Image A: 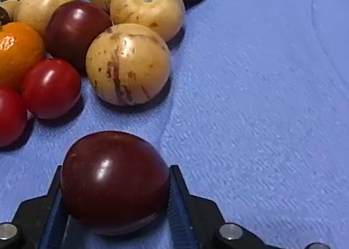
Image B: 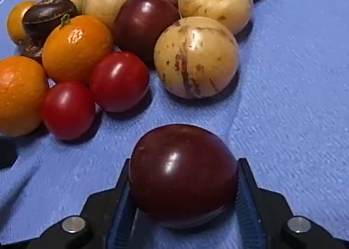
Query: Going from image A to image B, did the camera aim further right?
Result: no
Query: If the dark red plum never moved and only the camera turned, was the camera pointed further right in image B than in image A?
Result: no
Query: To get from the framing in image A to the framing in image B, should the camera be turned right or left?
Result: left
